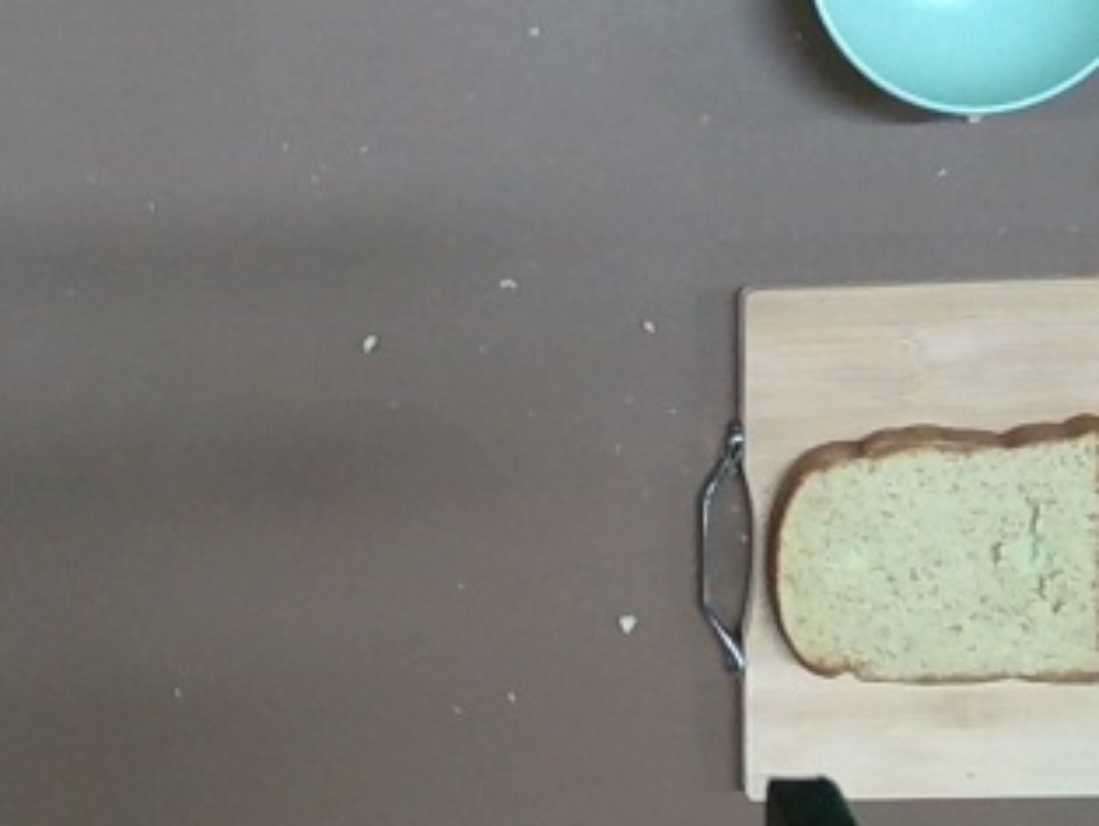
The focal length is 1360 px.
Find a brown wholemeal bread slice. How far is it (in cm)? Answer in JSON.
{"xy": [936, 551], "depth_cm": 59.1}
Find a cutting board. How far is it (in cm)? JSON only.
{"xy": [978, 355], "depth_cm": 57.5}
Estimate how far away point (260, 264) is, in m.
0.595
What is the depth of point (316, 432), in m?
0.608
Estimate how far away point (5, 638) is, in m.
0.634
